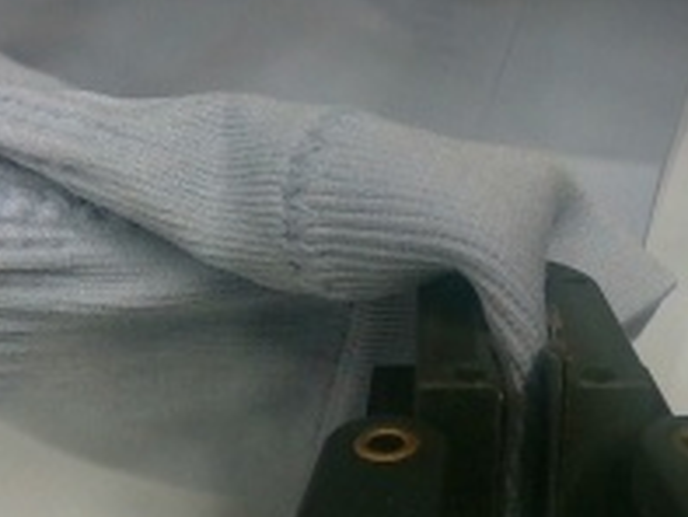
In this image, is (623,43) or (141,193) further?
(623,43)

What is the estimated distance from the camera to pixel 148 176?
0.113 m

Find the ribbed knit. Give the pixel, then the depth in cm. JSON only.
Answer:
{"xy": [214, 211], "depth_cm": 10.9}

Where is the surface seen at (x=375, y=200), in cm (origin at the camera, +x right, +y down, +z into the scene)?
(0.4, -0.7, 9.7)

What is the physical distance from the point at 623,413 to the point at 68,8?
257mm

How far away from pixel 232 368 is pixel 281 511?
1.53 inches

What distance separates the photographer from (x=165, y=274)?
0.145 metres

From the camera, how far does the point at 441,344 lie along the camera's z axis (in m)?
0.088

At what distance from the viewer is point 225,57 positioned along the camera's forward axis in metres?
0.248

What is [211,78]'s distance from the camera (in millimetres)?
244

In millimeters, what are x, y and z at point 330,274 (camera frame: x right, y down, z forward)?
(-2, 2, 106)

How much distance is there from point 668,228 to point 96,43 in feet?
0.631

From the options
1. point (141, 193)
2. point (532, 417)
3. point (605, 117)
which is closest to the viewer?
point (532, 417)

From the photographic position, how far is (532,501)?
85 mm

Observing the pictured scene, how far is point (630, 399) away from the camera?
0.251ft

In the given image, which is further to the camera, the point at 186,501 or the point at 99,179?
the point at 186,501

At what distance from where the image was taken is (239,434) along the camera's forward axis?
20.1cm

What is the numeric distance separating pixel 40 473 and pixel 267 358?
7.4 centimetres
